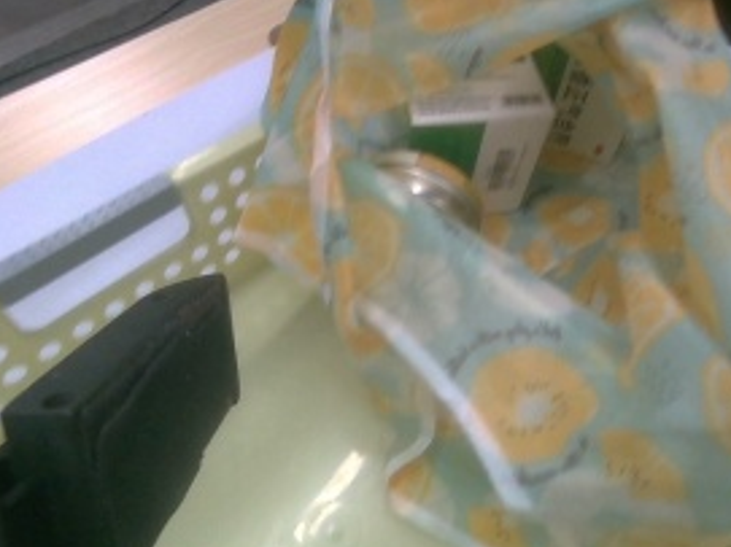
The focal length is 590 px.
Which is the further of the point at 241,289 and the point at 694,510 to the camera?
the point at 241,289

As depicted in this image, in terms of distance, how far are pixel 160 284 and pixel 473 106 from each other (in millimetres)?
175

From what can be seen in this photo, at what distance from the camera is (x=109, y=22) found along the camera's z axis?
1.571 m

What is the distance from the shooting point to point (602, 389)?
8.02 inches

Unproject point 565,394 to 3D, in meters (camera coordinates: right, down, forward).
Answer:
(0.072, 0.044, 0.206)

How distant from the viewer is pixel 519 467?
0.192m

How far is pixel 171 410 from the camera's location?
0.254 feet

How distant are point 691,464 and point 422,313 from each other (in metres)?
0.110

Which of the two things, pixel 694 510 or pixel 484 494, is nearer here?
pixel 694 510

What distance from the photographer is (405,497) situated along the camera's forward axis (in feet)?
0.861

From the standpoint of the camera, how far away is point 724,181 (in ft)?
0.713

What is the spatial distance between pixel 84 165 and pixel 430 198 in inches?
8.99

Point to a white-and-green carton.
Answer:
[516,122]

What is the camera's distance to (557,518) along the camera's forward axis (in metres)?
0.191

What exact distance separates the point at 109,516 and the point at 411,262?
7.83 inches

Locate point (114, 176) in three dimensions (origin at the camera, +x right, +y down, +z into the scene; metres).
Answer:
(-0.152, -0.060, 0.377)

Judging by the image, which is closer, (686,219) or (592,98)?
(686,219)

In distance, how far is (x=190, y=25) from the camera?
1.648ft
